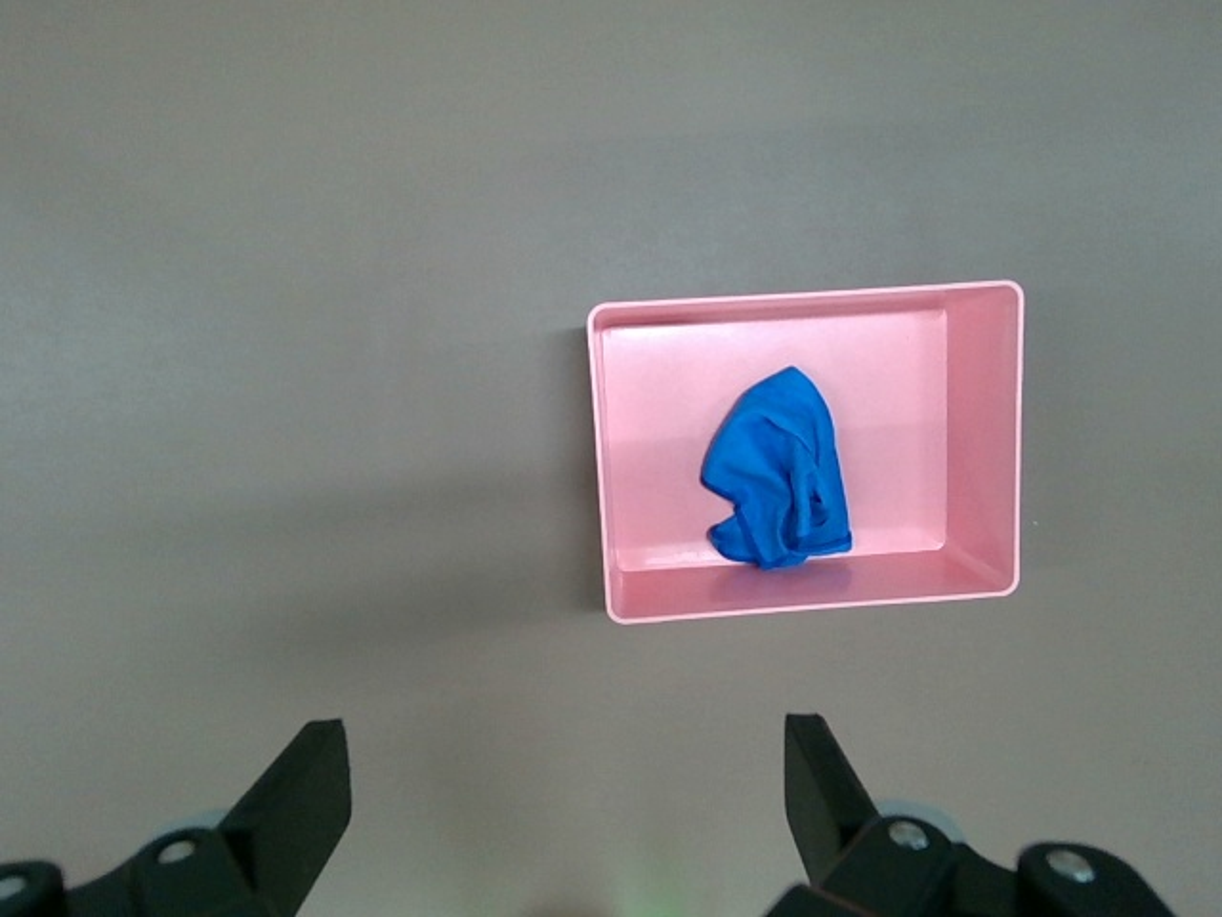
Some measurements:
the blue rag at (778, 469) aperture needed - 0.115 m
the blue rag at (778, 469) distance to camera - 0.621 m
